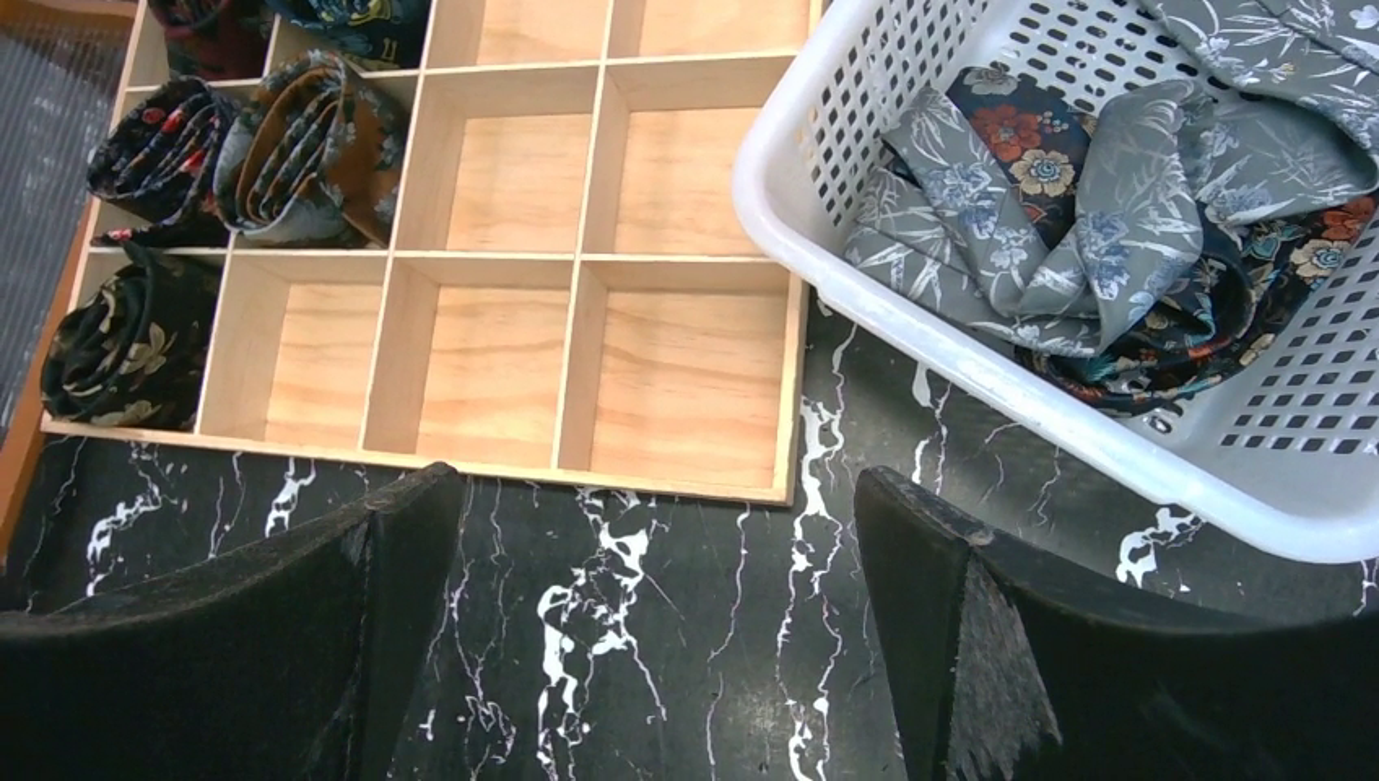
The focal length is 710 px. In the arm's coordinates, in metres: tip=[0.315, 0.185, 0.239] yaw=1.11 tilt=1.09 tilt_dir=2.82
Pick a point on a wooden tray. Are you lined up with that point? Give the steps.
Wooden tray: pixel (581, 251)
Where the gripper would land if lowered vertically: (780, 516)
Offset right in the image ≈ -0.091 m
Offset up in the image ≈ 0.134 m
Image right, in the arm's axes = (cos(yaw), sin(yaw)) = (cos(1.11), sin(1.11)) = (0.445, 0.896)
Image up, in the arm's axes = (-sin(yaw), cos(yaw)) = (-0.896, 0.445)
Move = offset right × image right + offset up × image up = -0.091 × (0.445, 0.896) + 0.134 × (-0.896, 0.445) = (-0.161, -0.022) m
Target = tip + move = (0.315, 0.185) + (-0.161, -0.022) = (0.154, 0.163) m
Length of the move = √((-0.161)² + (-0.022)²) = 0.162 m
Lined up (within 0.02 m)? 0.162 ≥ 0.02, so no
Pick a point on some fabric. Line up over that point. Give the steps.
Fabric: pixel (308, 170)
Where the gripper would land if lowered vertically: (780, 516)
Offset right in the image ≈ -0.253 m
Offset up in the image ≈ 0.194 m
Image right, in the arm's axes = (cos(yaw), sin(yaw)) = (cos(1.11), sin(1.11)) = (0.445, 0.896)
Image up, in the arm's axes = (-sin(yaw), cos(yaw)) = (-0.896, 0.445)
Move = offset right × image right + offset up × image up = -0.253 × (0.445, 0.896) + 0.194 × (-0.896, 0.445) = (-0.286, -0.140) m
Target = tip + move = (0.315, 0.185) + (-0.286, -0.140) = (0.029, 0.045) m
Length of the move = √((-0.286)² + (-0.140)²) = 0.318 m
Lined up to begin with (within 0.02 m)? 0.318 ≥ 0.02, so no
